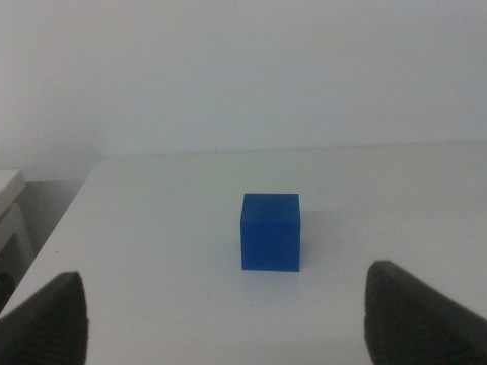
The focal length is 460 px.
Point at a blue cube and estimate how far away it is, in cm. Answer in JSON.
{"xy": [270, 221], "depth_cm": 38.6}
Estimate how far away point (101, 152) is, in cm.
66.8
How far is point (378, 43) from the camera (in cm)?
57.6
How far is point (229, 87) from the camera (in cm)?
61.2
